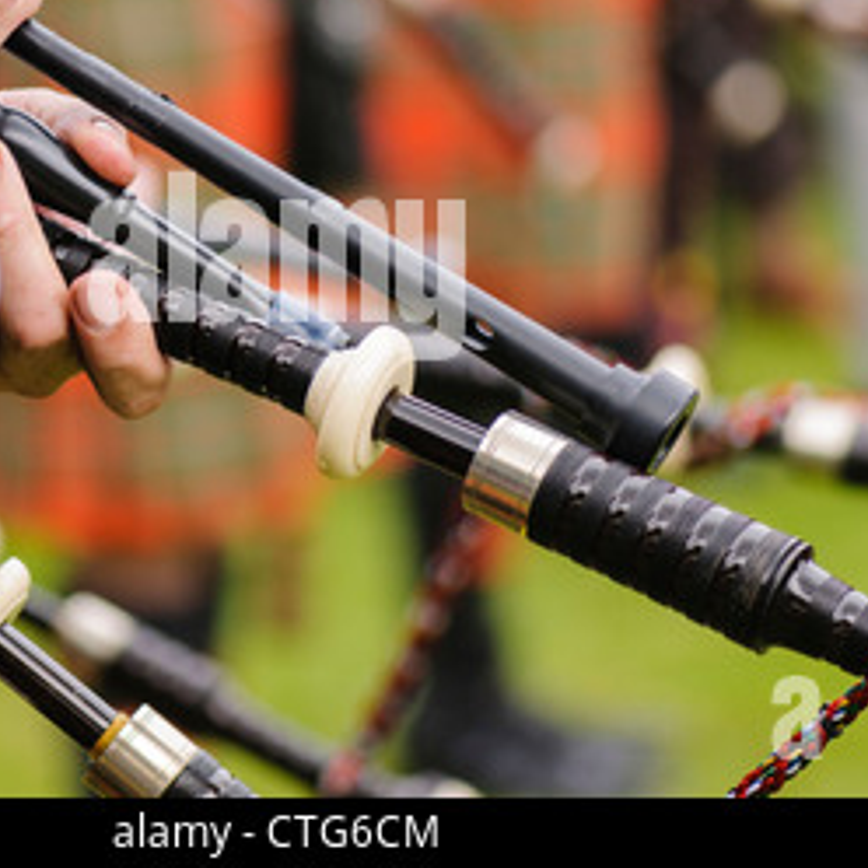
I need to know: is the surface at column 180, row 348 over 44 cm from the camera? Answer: Yes
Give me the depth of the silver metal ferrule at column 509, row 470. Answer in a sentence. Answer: The camera is separated from the silver metal ferrule at column 509, row 470 by 95.8 cm.
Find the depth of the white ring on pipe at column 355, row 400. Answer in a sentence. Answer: The z-distance from the camera to the white ring on pipe at column 355, row 400 is 96.3 cm.
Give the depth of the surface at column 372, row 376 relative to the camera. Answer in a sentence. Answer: The image puts the surface at column 372, row 376 at a depth of 96.6 cm.
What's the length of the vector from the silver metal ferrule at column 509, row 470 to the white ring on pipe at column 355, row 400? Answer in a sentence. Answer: The white ring on pipe at column 355, row 400 lies at a distance from the silver metal ferrule at column 509, row 470 of about 5.3 cm.
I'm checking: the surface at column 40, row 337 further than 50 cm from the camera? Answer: Yes
